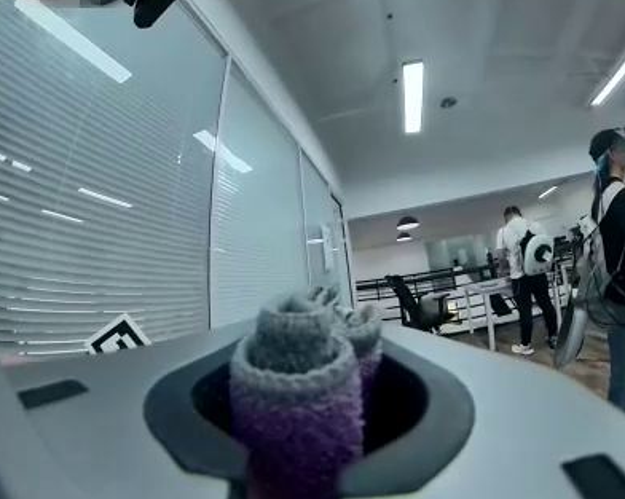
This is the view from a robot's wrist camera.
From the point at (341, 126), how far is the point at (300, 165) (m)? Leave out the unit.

2.057

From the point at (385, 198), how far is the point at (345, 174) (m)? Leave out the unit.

0.844

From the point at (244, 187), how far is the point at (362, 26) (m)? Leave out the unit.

2.386

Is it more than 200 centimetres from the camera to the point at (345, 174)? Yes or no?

yes

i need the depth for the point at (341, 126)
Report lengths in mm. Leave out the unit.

3609

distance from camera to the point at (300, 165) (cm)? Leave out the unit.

209.1

